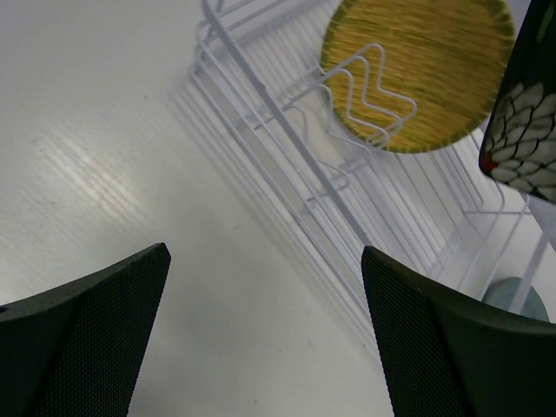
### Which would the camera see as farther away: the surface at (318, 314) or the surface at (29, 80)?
The surface at (318, 314), it's more distant.

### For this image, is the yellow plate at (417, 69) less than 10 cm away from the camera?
Nope.

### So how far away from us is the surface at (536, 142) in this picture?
About 25.7 cm.

